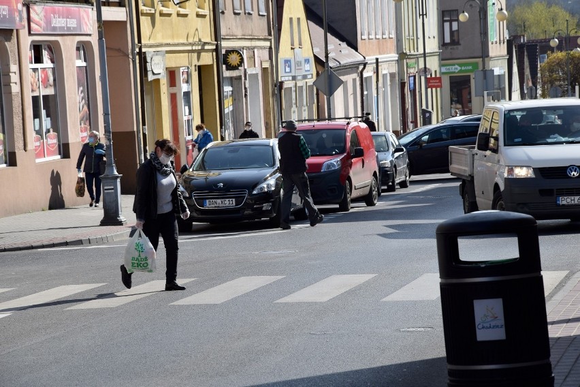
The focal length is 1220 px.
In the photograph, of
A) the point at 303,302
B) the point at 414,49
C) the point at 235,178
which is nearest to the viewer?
the point at 303,302

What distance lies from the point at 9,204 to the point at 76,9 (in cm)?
597

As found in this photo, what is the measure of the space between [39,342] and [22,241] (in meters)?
9.94

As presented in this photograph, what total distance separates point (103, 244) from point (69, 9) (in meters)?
9.88

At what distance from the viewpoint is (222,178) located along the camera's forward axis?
21047 millimetres

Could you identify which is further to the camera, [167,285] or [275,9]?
[275,9]

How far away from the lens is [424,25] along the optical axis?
7000cm

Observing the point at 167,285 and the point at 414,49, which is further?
the point at 414,49

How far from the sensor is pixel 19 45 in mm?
25797

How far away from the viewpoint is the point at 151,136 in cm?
3381

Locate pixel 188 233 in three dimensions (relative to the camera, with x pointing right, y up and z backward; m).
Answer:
(-1.77, -0.69, -21.16)

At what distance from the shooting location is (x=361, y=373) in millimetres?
8406

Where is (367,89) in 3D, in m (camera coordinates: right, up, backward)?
(3.95, 5.31, -62.34)

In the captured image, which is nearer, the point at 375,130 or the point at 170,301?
the point at 170,301

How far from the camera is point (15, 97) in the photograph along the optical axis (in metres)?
25.7

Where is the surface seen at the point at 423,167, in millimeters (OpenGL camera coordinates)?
(4019, 771, -36812)

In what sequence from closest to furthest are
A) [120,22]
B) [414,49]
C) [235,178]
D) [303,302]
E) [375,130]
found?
[303,302], [235,178], [120,22], [375,130], [414,49]

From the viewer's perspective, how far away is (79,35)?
29.0 meters

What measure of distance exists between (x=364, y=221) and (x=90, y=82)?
10916 mm

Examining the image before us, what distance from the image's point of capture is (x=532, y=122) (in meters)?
18.2

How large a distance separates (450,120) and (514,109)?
2267 centimetres

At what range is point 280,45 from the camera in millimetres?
47688

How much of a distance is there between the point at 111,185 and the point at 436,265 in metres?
9.50
